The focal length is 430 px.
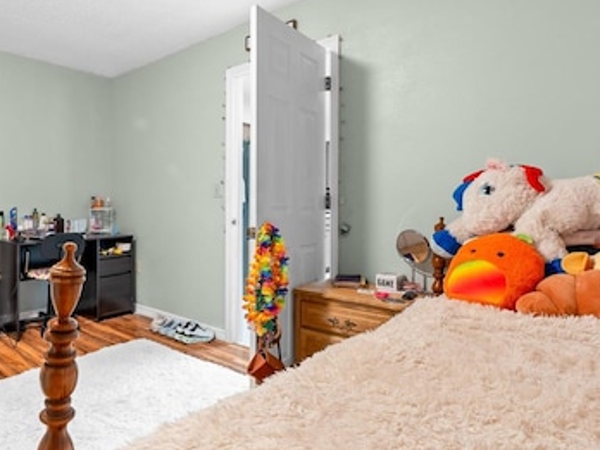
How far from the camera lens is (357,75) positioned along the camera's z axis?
2762 millimetres

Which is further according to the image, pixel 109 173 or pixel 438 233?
pixel 109 173

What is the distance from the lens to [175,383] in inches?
103

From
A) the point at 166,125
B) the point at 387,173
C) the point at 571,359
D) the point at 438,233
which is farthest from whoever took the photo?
the point at 166,125

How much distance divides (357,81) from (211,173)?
146 cm

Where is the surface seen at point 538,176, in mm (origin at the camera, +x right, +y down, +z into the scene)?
(979, -208, 1981)

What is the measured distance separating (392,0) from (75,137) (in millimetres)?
3206

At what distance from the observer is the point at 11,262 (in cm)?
338

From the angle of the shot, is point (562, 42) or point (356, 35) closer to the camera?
point (562, 42)

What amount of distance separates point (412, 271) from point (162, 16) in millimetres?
2497

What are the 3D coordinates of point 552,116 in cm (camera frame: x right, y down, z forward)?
(117, -52, 223)

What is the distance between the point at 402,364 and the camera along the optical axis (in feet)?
3.87

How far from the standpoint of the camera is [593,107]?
2146 mm

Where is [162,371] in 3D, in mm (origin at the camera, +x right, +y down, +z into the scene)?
(-924, 963, 2777)

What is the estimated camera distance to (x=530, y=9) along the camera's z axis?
2.26 metres

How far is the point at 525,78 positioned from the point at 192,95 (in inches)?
98.9

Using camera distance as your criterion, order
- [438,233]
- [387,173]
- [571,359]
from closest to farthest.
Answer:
[571,359]
[438,233]
[387,173]

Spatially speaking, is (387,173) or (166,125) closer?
(387,173)

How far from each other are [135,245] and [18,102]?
172 centimetres

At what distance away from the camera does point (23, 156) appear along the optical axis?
12.1ft

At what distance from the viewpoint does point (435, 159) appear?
253 centimetres

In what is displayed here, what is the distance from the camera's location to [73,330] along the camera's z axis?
78 cm

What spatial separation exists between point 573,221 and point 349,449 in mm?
1435
